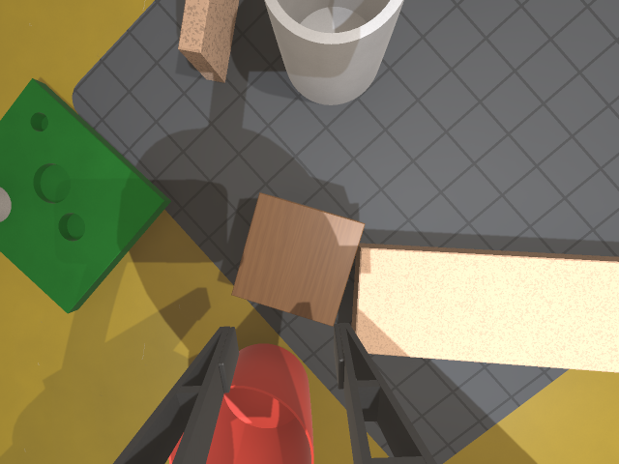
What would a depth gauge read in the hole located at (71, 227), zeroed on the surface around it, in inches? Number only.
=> 0.3
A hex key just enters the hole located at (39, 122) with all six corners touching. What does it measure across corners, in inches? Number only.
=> 0.5
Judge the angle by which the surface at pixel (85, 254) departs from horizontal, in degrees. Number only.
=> 0
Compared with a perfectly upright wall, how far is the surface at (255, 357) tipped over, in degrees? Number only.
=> 7
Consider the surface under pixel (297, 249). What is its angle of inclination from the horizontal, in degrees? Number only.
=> 0
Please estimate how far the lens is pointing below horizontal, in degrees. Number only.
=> 84
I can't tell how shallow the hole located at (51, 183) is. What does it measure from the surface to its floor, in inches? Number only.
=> 0.2
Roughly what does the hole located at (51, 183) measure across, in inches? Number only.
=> 1.1
